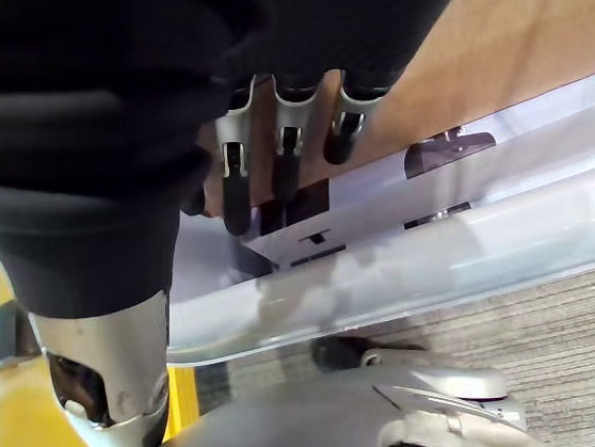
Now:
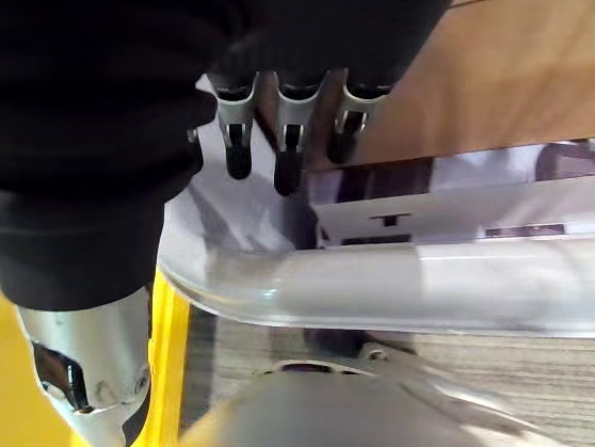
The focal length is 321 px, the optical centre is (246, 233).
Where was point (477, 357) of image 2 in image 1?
[478, 335]
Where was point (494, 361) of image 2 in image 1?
[495, 334]
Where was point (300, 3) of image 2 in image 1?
on the gripper
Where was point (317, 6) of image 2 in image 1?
on the gripper
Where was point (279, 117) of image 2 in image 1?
on the gripper
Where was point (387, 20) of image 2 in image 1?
on the gripper
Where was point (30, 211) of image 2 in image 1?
on the gripper
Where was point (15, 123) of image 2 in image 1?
on the gripper
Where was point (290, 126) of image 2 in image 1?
on the gripper
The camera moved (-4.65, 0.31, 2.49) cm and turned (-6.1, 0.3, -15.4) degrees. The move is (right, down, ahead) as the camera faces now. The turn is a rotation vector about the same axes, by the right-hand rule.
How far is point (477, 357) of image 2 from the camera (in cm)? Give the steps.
Match in image 1: (478, 335)
Lens distortion: small
Without the rotation = (478, 335) rotated by (6.1, -0.3, 15.4) degrees = (438, 353)
Disparity in x = 438 − 477 = -39 px
Pixels from centre = 438 − 246 = 192 px
Depth = (focal length × move right − pixels from centre × move ahead) / disparity = (321 × (-4.65) − 192 × 2.49) / (-39) = (-1492.65 − 478.08) / (-39) = -1970.73 / (-39) = 50.5 cm
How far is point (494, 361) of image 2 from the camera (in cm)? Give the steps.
Match in image 1: (495, 334)
Lens distortion: small
Without the rotation = (495, 334) rotated by (6.1, -0.3, 15.4) degrees = (453, 357)
Disparity in x = 453 − 494 = -41 px
Pixels from centre = 453 − 246 = 207 px
Depth = (focal length × move right − pixels from centre × move ahead) / disparity = (321 × (-4.65) − 207 × 2.49) / (-41) = (-1492.65 − 515.43) / (-41) = -2008.08 / (-41) = 49.0 cm
